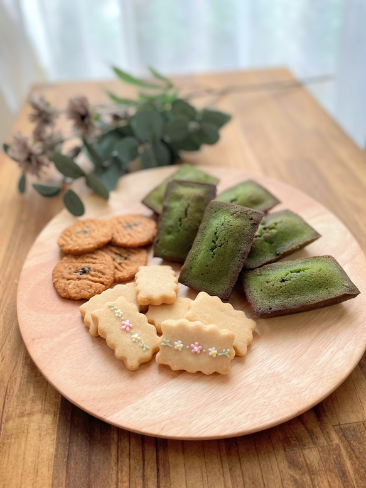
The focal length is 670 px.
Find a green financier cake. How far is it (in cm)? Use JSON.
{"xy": [297, 286], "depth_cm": 53.0}
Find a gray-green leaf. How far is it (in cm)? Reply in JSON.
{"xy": [132, 79], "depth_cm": 76.8}
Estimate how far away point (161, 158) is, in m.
0.713
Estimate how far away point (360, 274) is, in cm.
55.7
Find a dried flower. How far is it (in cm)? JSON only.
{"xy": [41, 115], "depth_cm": 68.0}
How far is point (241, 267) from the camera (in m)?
0.539
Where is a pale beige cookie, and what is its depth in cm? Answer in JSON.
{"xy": [196, 347], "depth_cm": 49.6}
